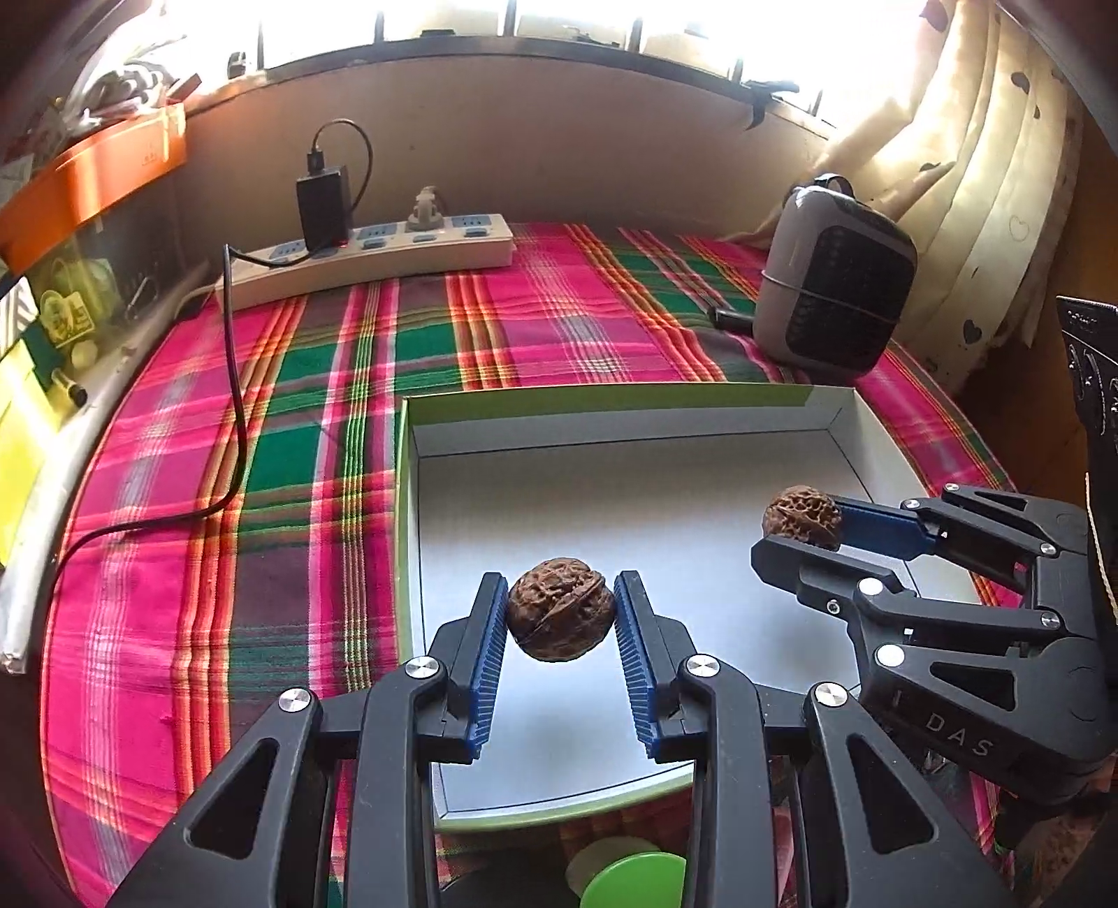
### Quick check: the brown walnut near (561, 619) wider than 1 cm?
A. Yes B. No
A. Yes

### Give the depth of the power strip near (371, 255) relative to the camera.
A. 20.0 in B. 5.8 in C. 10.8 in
C. 10.8 in

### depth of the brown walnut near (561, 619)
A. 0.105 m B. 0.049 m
A. 0.105 m

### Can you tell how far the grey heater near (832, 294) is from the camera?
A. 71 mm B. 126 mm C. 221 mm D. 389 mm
C. 221 mm

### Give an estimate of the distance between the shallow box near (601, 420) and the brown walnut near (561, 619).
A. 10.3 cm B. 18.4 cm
A. 10.3 cm

